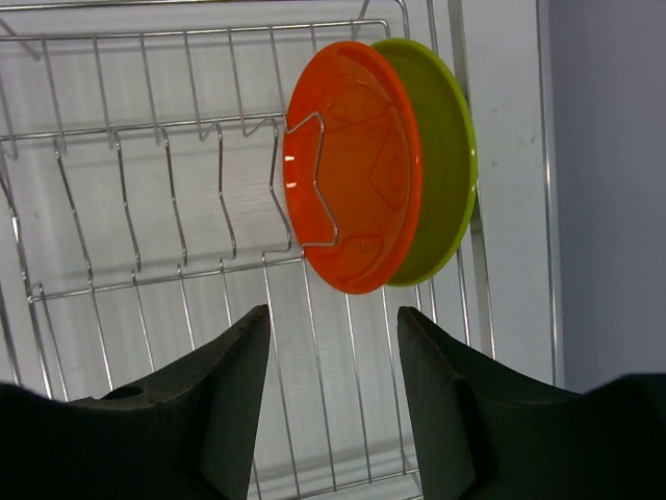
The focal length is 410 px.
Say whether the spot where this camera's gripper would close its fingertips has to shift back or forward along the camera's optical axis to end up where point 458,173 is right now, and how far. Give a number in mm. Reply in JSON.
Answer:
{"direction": "forward", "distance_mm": 58}

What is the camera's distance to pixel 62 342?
30.3cm

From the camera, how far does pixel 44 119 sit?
288mm

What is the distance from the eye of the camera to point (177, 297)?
31.6 cm

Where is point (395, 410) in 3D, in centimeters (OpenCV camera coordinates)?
(5.1, 13.9, 35.8)

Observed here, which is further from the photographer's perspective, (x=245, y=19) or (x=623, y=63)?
(x=623, y=63)

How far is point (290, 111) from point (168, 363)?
8.38 inches

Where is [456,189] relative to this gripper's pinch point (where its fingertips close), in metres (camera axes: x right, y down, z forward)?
(0.062, -0.056, 0.059)

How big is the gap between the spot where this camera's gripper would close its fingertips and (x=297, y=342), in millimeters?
198

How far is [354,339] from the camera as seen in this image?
1.137ft

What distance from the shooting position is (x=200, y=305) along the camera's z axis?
0.320 meters

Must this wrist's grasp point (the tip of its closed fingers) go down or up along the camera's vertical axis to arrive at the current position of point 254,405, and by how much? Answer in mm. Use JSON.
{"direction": "down", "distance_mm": 20}

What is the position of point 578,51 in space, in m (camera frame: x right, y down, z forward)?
(0.224, -0.188, 0.379)

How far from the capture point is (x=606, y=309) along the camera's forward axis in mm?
378

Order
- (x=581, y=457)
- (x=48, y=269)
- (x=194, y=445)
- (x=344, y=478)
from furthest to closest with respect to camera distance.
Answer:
(x=344, y=478), (x=48, y=269), (x=194, y=445), (x=581, y=457)

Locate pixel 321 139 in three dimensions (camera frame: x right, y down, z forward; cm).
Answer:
(-1.1, -7.3, 26.2)

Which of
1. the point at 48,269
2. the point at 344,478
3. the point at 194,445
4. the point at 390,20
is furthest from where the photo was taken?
the point at 344,478

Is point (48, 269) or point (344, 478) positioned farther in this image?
point (344, 478)

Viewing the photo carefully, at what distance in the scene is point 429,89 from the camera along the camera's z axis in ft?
0.709

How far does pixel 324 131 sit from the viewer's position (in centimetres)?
26.6

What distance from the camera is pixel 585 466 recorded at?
0.041 meters

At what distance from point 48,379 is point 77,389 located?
0.83 inches

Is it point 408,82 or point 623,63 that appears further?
point 623,63

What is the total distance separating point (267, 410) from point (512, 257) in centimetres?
25.2

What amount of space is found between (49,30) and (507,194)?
1.234 ft

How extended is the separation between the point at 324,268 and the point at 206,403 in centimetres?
21.0

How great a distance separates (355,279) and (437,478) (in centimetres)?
16.5
